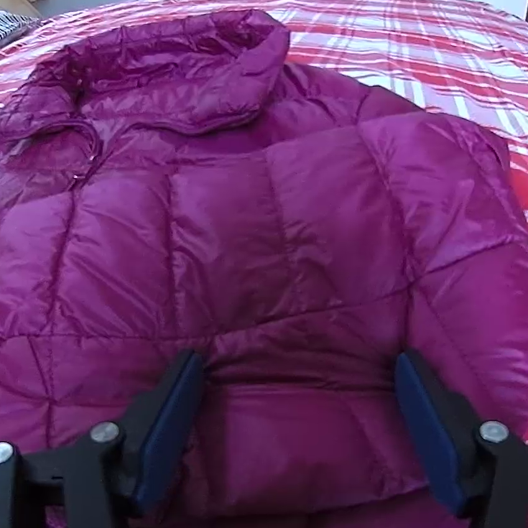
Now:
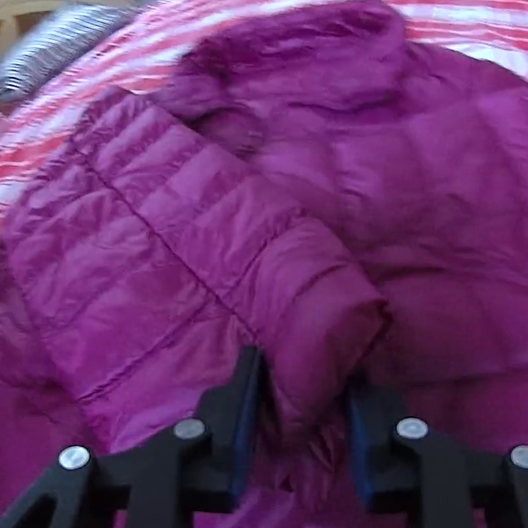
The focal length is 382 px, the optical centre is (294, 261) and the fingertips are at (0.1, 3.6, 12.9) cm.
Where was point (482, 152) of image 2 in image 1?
[362, 197]
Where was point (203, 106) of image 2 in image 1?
[43, 121]
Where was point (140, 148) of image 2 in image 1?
out of view
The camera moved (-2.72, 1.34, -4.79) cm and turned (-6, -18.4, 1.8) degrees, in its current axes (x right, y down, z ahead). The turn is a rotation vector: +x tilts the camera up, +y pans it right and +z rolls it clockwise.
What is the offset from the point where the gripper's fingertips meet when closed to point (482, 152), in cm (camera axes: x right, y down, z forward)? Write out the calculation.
Match in image 1: (362, 197)
Lens distortion: too large to triangulate
Depth by eye ≈ 17.8 cm
Right of the camera ≈ 10.0 cm
Down from the camera ≈ -5.8 cm
From the fingertips = (right, down, depth) - fingertips = (10.0, -5.8, 17.8) - (0.1, 3.6, 12.9) = (9.9, -9.4, 4.9) cm
Between the fingers? no
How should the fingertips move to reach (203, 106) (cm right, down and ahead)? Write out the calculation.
Match in image 1: (43, 121)
Lens distortion: too large to triangulate
Depth by eye ≈ 29.2 cm
Right of the camera ≈ -7.6 cm
Down from the camera ≈ -12.9 cm
From the fingertips = (right, down, depth) - fingertips = (-7.6, -12.9, 29.2) - (0.1, 3.6, 12.9) = (-7.7, -16.5, 16.3) cm
Between the fingers? no
